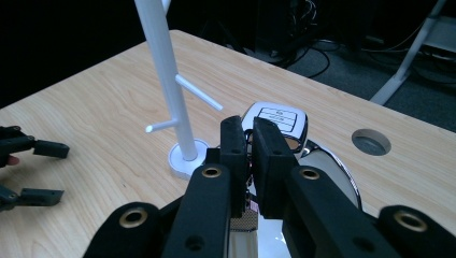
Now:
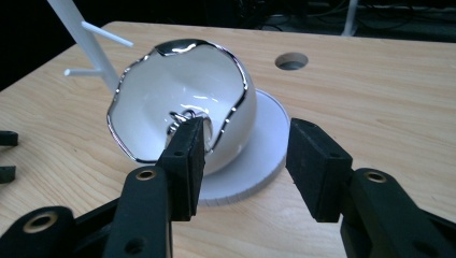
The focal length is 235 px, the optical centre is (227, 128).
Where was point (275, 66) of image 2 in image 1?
[352, 142]
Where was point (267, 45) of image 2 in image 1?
[343, 111]
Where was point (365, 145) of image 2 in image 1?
out of view
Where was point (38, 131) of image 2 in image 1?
[87, 146]
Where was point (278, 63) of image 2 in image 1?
[353, 137]
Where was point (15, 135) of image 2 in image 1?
[66, 150]
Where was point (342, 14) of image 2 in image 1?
[395, 55]
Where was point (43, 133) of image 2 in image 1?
[93, 151]
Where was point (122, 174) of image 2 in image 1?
hidden
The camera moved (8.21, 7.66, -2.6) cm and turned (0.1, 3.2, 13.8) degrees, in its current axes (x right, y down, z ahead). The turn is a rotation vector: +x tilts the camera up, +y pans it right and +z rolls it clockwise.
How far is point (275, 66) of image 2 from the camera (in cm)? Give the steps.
Same point in image 1: (352, 142)
Lens distortion: small
Without the rotation = (352, 142) rotated by (-0.1, -3.2, -13.8) degrees = (336, 114)
Disparity in x = 336 − 275 = 61 px
Pixels from centre = 336 − 227 = 109 px
Depth = (focal length × move right − pixels from centre × move ahead) ÷ disparity = (235 × 8.21 − 109 × (-2.6)) ÷ 61 = (1929.35 − (-283.4)) ÷ 61 = 2212.75 ÷ 61 = 36.3 cm
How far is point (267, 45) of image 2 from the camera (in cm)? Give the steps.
Same point in image 1: (343, 111)
Lens distortion: small
Without the rotation = (343, 111) rotated by (-0.1, -3.2, -13.8) degrees = (320, 87)
Disparity in x = 320 − 267 = 53 px
Pixels from centre = 320 − 227 = 93 px
Depth = (focal length × move right − pixels from centre × move ahead) ÷ disparity = (235 × 8.21 − 93 × (-2.6)) ÷ 53 = (1929.35 − (-241.8)) ÷ 53 = 2171.15 ÷ 53 = 41.0 cm
